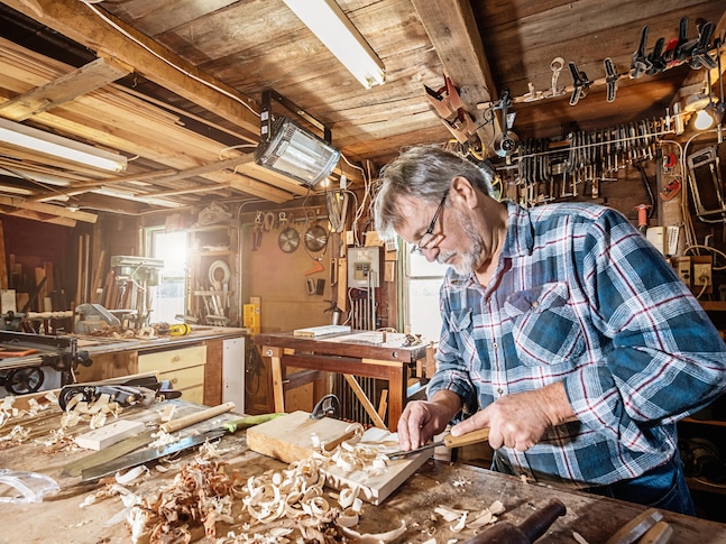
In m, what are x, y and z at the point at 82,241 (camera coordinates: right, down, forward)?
(-4.75, -0.51, 6.50)

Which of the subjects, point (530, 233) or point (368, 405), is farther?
point (368, 405)

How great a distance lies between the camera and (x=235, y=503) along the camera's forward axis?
1041mm

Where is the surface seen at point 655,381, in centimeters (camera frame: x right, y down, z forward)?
(75, 28, 100)

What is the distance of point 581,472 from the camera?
3.97 feet

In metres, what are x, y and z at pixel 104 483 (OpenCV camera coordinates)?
(-0.76, 0.62, 1.13)

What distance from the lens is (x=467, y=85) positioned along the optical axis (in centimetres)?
254

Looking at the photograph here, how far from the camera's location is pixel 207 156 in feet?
13.1

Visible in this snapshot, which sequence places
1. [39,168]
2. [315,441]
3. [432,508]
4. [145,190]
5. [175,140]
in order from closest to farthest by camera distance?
1. [432,508]
2. [315,441]
3. [175,140]
4. [39,168]
5. [145,190]

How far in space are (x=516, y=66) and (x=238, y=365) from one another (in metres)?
4.55

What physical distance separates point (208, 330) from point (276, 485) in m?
4.54

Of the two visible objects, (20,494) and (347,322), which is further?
(347,322)

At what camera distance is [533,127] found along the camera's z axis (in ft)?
11.8

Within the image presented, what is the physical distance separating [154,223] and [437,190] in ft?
21.3

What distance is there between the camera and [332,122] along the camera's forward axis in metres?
3.50

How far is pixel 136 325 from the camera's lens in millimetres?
4671

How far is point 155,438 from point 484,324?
1.29m

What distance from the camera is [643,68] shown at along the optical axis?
214 centimetres

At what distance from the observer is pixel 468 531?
889 mm

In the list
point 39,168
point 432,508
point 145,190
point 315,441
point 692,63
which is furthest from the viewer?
point 145,190

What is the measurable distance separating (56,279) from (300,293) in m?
4.35

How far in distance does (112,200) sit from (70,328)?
85.5 inches
